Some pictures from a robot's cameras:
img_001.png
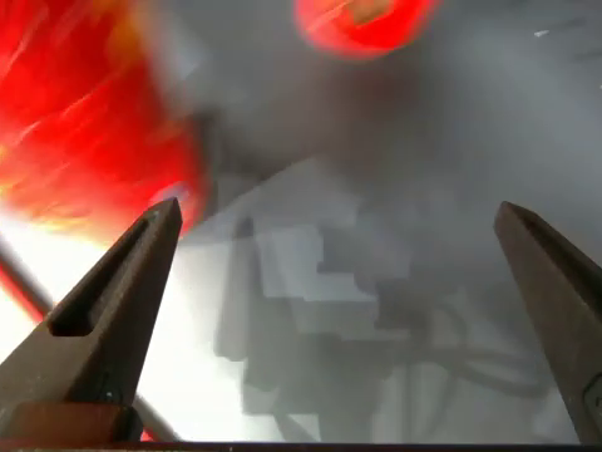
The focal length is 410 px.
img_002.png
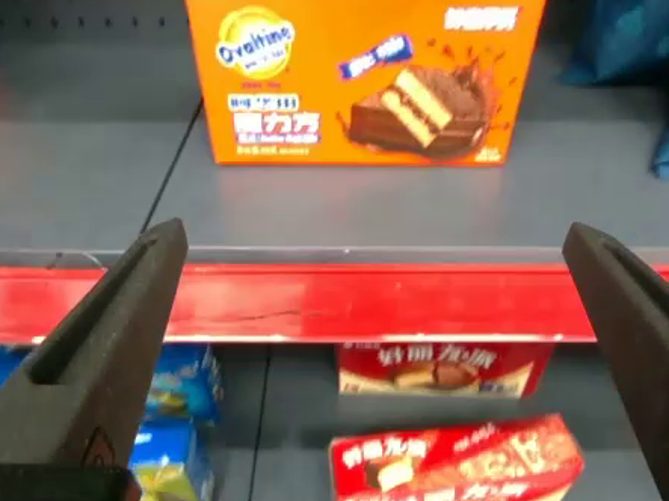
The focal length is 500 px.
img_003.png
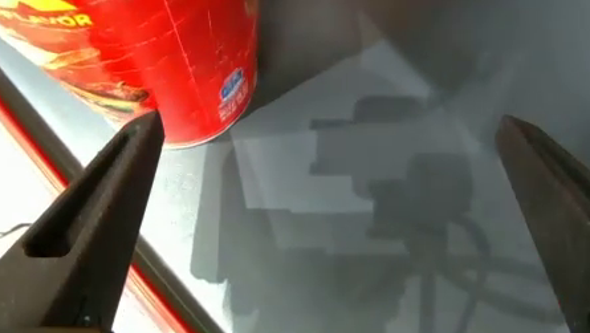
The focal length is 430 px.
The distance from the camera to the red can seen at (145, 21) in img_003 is 8.8 cm.
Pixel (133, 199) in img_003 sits 10.3 cm from the camera.
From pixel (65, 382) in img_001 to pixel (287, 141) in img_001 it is 18.0 cm.
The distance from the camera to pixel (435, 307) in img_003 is 18.5 cm.
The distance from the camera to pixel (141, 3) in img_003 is 8.1 cm.
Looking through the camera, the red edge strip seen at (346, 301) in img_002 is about 24.8 cm away.
